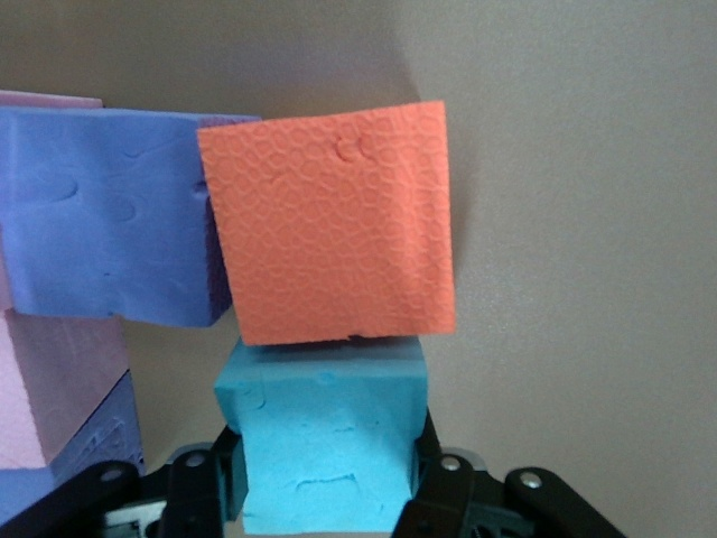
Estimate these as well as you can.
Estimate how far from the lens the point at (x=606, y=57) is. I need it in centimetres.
14.5 centimetres.
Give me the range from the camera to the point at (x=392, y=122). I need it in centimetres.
9.9 centimetres.
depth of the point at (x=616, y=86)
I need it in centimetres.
14.7 centimetres.
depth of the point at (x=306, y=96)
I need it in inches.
6.1 inches.
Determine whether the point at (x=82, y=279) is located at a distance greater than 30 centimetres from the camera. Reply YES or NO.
NO.
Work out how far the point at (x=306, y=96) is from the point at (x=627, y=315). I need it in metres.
0.152 metres.
